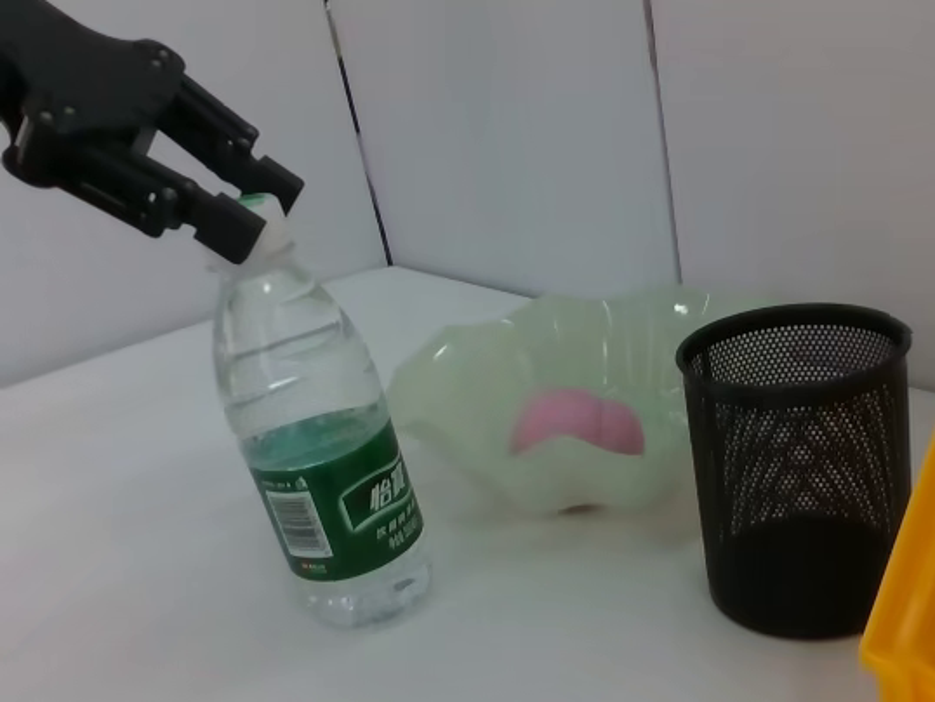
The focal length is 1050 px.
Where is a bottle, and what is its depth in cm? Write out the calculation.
Position in the image: (306, 416)
Endpoints: (246, 261), (393, 618)
Span in the image = sqrt((393 - 246)**2 + (618 - 261)**2) = 386 px
Physical span ~ 15.7 cm
Depth = focal length * physical span / span in the image = 1050 * 15.7 / 386 = 42.7 cm
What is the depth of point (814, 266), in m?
0.602
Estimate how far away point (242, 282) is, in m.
0.401
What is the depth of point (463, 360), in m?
0.593
